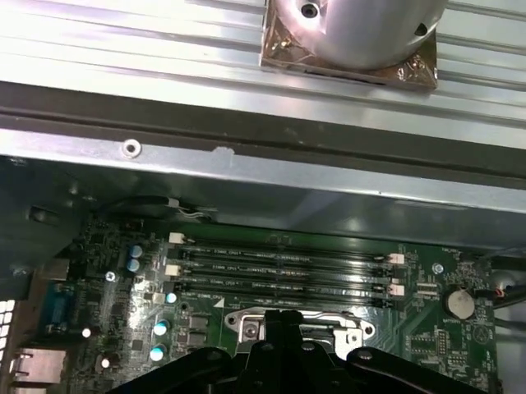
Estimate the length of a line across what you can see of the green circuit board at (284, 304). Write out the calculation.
True span ≈ 29.5 cm
Endpoints: (65, 306), (491, 304)
Span in pixels = sqrt((491 - 65)^2 + (306 - 304)^2) = 426 px
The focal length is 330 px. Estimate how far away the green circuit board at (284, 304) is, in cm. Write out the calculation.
Distance = focal length * true span / span in pixels = 330 * 29.5 / 426 = 22.9 cm
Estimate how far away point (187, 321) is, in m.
0.213
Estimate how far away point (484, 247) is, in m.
0.223
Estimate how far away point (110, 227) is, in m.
0.220
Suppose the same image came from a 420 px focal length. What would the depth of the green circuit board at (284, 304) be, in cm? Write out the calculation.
Distance = focal length * true span / span in pixels = 420 * 29.5 / 426 = 29.1 cm
